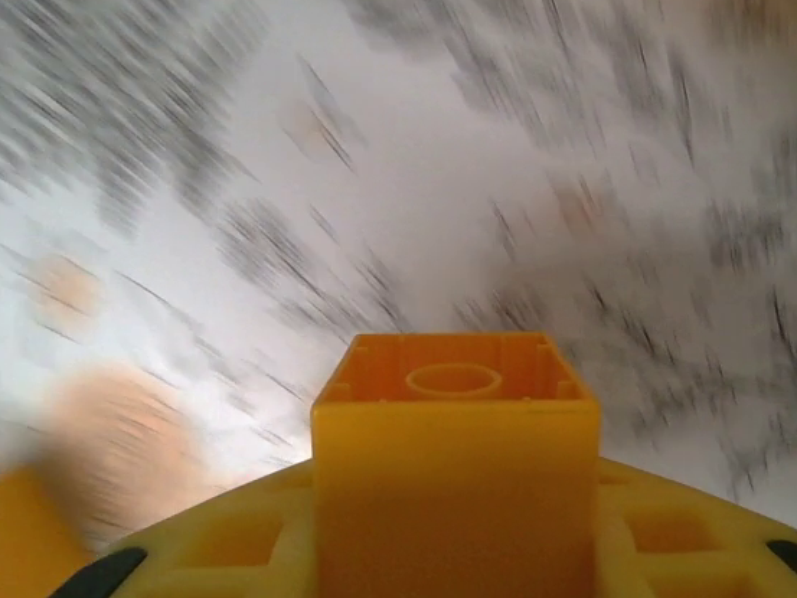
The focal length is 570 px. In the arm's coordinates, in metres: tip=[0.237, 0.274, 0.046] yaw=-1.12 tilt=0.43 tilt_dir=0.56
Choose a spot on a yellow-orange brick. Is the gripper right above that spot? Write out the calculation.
Yellow-orange brick: pixel (454, 448)
Going straight down, the gripper lands at: (453, 480)
Gap right in the picture ≈ 0.001 m
Gap up in the picture ≈ 0.016 m
Picture right, in the arm's axes = (cos(yaw), sin(yaw)) = (cos(-1.12), sin(-1.12)) = (0.436, -0.900)
Picture up, in the arm's axes = (-sin(yaw), cos(yaw)) = (0.900, 0.436)
Move = gap right × picture right + gap up × picture up = 0.001 × (0.436, -0.900) + 0.016 × (0.900, 0.436) = (0.015, 0.006) m
Target = tip + move = (0.237, 0.274) + (0.015, 0.006) = (0.252, 0.280) m
Distance to move = √(0.015² + 0.006²) = 0.016 m
Lined up (within 0.02 m)? 0.016 < 0.02, so yes
